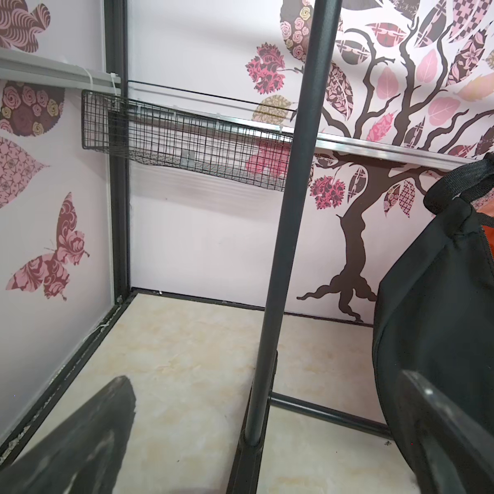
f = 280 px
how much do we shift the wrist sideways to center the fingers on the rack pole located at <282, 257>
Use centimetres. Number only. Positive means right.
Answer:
2.2
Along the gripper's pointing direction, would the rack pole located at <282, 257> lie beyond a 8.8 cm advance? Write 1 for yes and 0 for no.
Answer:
1
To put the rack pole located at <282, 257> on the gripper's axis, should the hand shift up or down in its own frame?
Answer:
down
